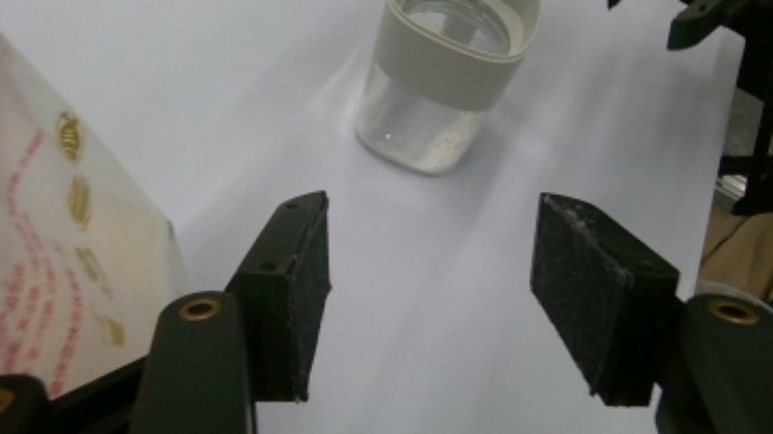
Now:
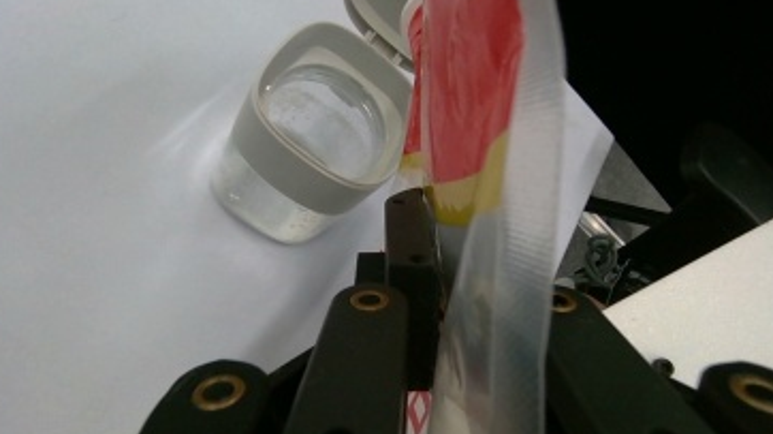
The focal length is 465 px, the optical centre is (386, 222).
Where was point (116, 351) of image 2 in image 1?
hidden
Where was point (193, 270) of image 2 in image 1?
[356, 207]
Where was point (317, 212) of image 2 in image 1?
[463, 112]
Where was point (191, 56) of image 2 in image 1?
[317, 40]
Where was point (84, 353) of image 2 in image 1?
hidden
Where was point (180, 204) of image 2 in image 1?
[334, 155]
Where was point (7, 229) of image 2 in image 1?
[207, 190]
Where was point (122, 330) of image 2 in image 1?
hidden
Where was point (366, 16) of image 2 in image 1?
out of view
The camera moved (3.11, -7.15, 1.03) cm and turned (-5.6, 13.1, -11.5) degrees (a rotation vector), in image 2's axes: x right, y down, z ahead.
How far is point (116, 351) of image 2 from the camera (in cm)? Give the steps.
Same point in image 1: hidden, so can't triangulate
Depth by eye ~ 22.6 cm
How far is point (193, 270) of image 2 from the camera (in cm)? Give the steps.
Same point in image 1: (356, 207)
Lens distortion: small
Corrected for the turn = (356, 207) rotated by (5.6, -13.1, 11.5) degrees = (254, 143)
Shift in y = 143 - 270 = -127 px
Pixels from centre = 143 - 222 = -79 px
Depth = (focal length * move down - pixels from centre * move ahead) / shift = (465 * (-7.15) - (-79) * 1.03) / (-127) = (-3324.75 - (-81.37)) / (-127) = -3243.38 / (-127) = 25.5 cm
